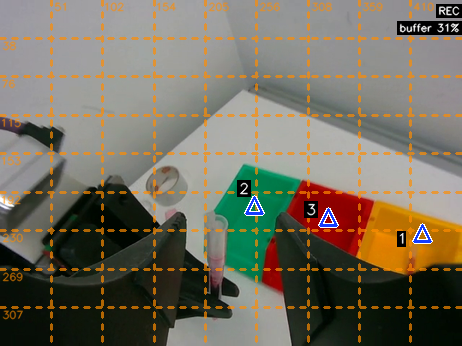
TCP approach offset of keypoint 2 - 0.26 m
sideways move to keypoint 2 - 0.04 m right
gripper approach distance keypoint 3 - 0.20 m
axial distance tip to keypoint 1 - 0.13 m
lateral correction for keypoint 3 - right
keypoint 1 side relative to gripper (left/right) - right
